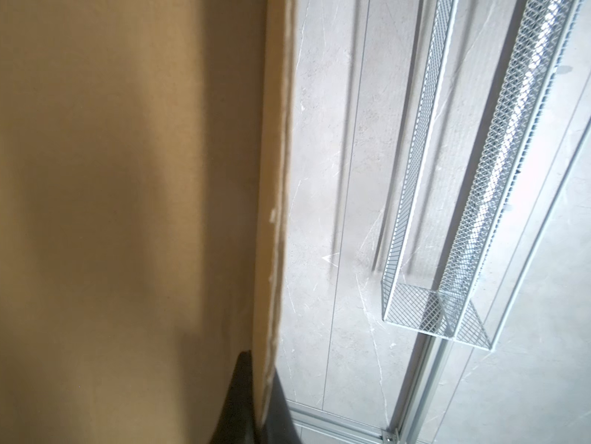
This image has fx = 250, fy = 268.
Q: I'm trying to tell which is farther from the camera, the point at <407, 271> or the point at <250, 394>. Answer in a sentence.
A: Depth comparison of the point at <407, 271> and the point at <250, 394>: the farther is the point at <407, 271>.
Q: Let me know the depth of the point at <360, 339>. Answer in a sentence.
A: The estimated depth of the point at <360, 339> from the camera is 56.1 centimeters.
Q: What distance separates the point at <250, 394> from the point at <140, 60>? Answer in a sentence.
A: The segment joining the point at <250, 394> and the point at <140, 60> has a length of 10.3 centimeters.
